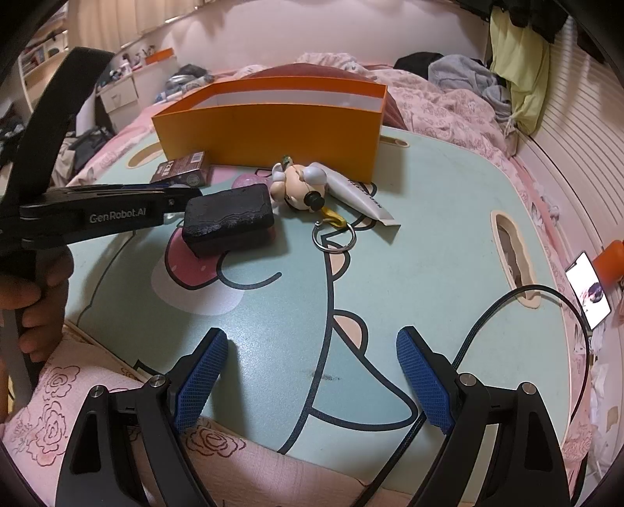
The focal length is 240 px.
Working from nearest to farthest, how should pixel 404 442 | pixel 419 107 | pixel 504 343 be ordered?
pixel 404 442
pixel 504 343
pixel 419 107

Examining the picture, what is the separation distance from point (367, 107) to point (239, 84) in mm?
175

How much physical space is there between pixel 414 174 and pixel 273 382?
216 millimetres

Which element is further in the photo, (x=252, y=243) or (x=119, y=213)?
(x=252, y=243)

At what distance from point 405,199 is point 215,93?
302mm

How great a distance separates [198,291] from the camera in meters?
0.137

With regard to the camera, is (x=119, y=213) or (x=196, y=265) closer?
(x=119, y=213)

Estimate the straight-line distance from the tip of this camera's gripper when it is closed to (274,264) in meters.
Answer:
0.049

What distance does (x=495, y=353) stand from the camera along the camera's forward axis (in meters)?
0.107

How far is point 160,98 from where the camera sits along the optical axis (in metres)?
0.966

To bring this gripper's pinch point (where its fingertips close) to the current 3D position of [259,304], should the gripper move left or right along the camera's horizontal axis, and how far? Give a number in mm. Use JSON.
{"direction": "left", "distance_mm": 30}

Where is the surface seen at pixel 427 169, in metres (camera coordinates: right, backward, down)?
(0.121, -0.216, -0.100)

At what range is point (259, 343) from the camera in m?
0.119

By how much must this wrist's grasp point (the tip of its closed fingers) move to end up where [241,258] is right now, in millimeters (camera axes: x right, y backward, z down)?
(-47, -22, -41)

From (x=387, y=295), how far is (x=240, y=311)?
8.5 centimetres

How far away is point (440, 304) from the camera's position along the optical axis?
0.129 m

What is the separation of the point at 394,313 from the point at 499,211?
17.0 cm

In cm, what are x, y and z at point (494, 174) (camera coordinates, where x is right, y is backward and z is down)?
(23.5, -22.6, -11.8)

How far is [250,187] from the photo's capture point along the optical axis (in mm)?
152

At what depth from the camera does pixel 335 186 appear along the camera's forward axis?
17.1 cm

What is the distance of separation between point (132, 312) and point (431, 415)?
177 millimetres

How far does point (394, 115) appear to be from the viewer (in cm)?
29.3

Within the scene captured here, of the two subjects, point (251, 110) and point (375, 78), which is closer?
point (251, 110)

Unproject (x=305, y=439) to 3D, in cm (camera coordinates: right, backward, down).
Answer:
(-0.3, -9.0, 8.0)

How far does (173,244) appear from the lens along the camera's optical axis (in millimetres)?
160

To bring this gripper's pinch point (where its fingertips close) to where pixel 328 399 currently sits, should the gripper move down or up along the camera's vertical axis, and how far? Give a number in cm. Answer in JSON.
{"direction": "down", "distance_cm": 2.7}

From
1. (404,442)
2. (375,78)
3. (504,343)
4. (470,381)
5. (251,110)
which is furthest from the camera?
(375,78)
